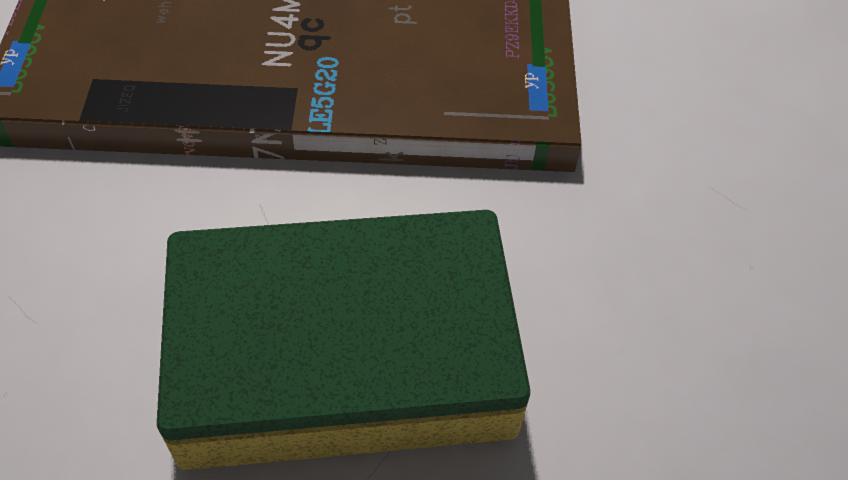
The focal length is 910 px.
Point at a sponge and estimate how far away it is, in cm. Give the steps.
Location: (338, 339)
Opposite edges: (161, 352), (516, 320)
Size in pixels = sqrt((516 - 161)^2 + (352 - 320)^2) = 356 px
Physical size: about 9.4 cm
Distance from the camera = focal length * physical size / size in pixels = 910 * 9.4 / 356 = 24.0 cm
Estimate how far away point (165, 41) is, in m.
0.321
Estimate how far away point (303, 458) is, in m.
0.247
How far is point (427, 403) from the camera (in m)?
0.230
